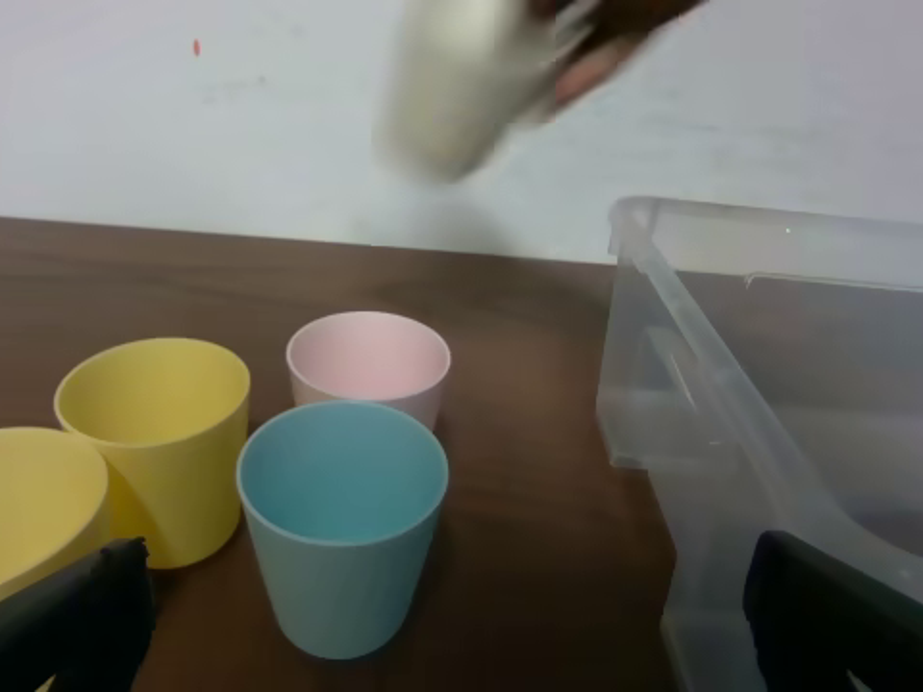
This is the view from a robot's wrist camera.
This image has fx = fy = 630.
### Suppose the pink cup at (x=366, y=356) is rotated so it points at the yellow cup at (x=152, y=400). Does it then point left or right in the camera's view? Format: JSON
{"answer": "left"}

### For a narrow frame that holds only half the photo, right or left, which half should go in so the part of the container at (x=823, y=381) is included? Format: JSON
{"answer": "right"}

### Would the NumPy slice img[:, img.shape[1] // 2:] include the part of the container at (x=823, y=381)? Format: JSON
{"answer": "yes"}

### Suppose the lens faces north horizontally: is the yellow cup at (x=152, y=400) more to the east or west of the image centre? Format: JSON
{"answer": "west"}

